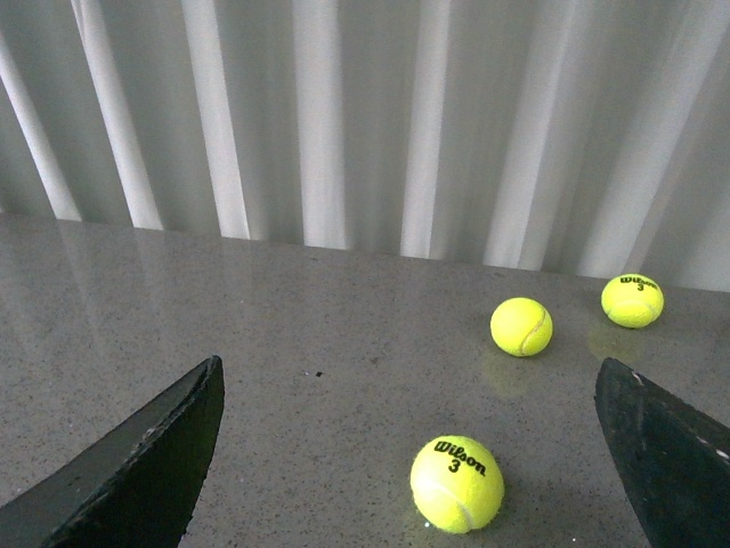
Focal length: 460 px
what is distance between the point at 156,56 and the point at 102,499
I need it in centimeters. No need to be exact.
71 cm
The point at 181,130 from the point at 159,215, distance (centimeters)? No need to be exact.
16 cm
What depth would a depth sensor at the camera report for the point at 444,199 (centimeters)? No need to be exact.
66 cm
